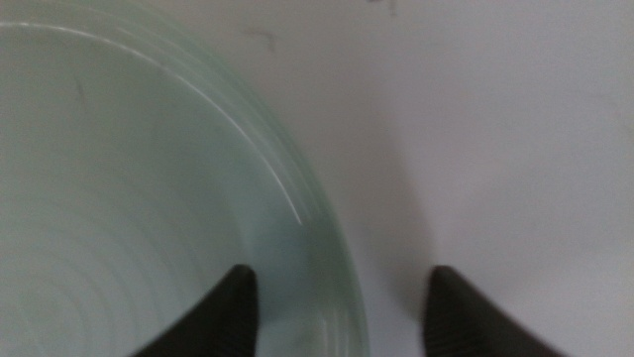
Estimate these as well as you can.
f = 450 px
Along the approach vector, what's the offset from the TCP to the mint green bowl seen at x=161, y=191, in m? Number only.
0.02
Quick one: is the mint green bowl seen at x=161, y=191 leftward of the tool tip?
Yes
